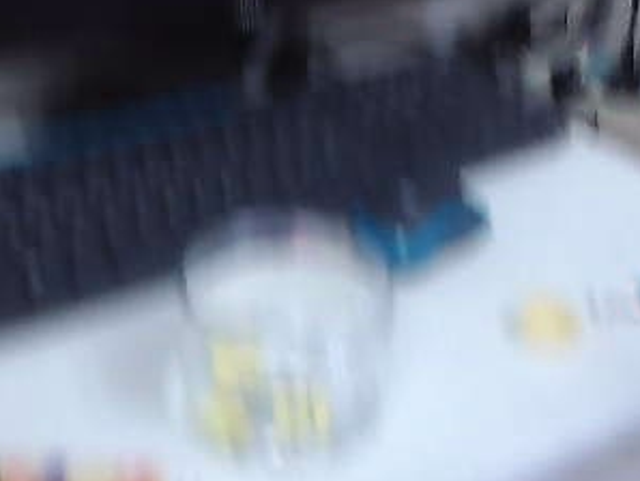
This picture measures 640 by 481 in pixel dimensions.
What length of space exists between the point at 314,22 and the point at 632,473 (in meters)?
0.466

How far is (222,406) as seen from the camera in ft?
1.486

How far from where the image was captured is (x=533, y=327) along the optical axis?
0.537 meters

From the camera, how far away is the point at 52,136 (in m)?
0.663

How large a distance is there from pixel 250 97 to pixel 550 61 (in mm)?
326

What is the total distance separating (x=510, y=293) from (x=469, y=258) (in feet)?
0.122

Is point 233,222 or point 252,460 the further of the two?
point 233,222

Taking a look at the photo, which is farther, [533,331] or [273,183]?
[273,183]

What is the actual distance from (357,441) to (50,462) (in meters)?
0.138

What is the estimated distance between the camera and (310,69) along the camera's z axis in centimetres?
79.2

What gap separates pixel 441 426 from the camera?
1.555 feet

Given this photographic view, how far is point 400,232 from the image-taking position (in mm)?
558

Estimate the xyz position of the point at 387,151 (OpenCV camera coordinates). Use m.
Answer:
(0.045, -0.060, 0.650)

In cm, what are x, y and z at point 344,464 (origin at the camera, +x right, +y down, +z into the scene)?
(1.1, 10.2, 45.0)

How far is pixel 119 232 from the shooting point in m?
0.554

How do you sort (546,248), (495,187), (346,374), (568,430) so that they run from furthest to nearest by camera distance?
(495,187) → (546,248) → (568,430) → (346,374)

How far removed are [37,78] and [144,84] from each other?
0.270 feet

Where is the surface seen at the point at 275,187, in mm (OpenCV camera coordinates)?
(-27, -33, 605)

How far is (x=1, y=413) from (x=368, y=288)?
7.33 inches

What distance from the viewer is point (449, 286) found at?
56.5 cm

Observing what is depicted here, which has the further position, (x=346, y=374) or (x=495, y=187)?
(x=495, y=187)

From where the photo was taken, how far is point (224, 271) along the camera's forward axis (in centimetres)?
48.1

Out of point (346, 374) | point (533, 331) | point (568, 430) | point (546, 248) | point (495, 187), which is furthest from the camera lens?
point (495, 187)
